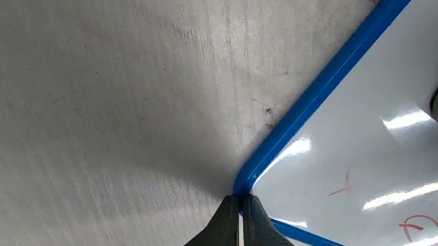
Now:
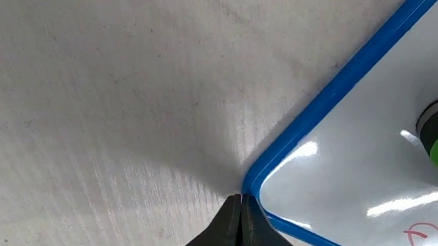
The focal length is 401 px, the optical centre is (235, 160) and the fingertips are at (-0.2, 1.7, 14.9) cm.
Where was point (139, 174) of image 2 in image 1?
[92, 192]
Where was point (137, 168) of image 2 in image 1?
[89, 186]
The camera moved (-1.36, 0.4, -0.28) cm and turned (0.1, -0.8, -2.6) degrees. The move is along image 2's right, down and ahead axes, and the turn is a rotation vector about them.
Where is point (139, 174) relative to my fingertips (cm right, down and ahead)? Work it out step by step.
Same point in image 1: (92, 192)
Lens distortion: small
Corrected for the turn = (92, 192) rotated by (-0.1, 0.8, 2.6) degrees = (97, 186)
Shift in x = 97 - 139 = -42 px
Pixels from centre = 97 - 235 = -138 px
Depth = (focal length * move right - pixels from centre * move ahead) / shift = (401 * (-1.36) - (-138) * (-0.28)) / (-42) = (-545.36 - 38.64) / (-42) = -584 / (-42) = 13.9 cm
Right of the camera = (x - centre x) * depth / focal length = (139 - 235) * 13.9 / 401 = -3.3 cm
Down from the camera = (y - centre y) * depth / focal length = (174 - 160) * 13.9 / 401 = 0.5 cm
Offset = (right, down, depth) - fingertips = (-3.3, 0.5, 13.9) - (-0.2, 1.7, 14.9) = (-3.1, -1.2, -1.0) cm
Between the fingers? maybe
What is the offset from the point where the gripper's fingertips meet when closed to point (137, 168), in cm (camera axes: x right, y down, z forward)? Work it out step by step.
Same point in image 1: (89, 186)
Lens distortion: small
Corrected for the turn = (89, 186) rotated by (-0.1, 0.8, 2.6) degrees = (94, 180)
Shift in x = 94 - 137 = -43 px
Pixels from centre = 94 - 235 = -141 px
Depth = (focal length * move right - pixels from centre * move ahead) / shift = (401 * (-1.36) - (-141) * (-0.28)) / (-43) = (-545.36 - 39.48) / (-43) = -584.84 / (-43) = 13.6 cm
Right of the camera = (x - centre x) * depth / focal length = (137 - 235) * 13.6 / 401 = -3.3 cm
Down from the camera = (y - centre y) * depth / focal length = (168 - 160) * 13.6 / 401 = 0.3 cm
Offset = (right, down, depth) - fingertips = (-3.3, 0.3, 13.6) - (-0.2, 1.7, 14.9) = (-3.1, -1.4, -1.3) cm
Between the fingers? no
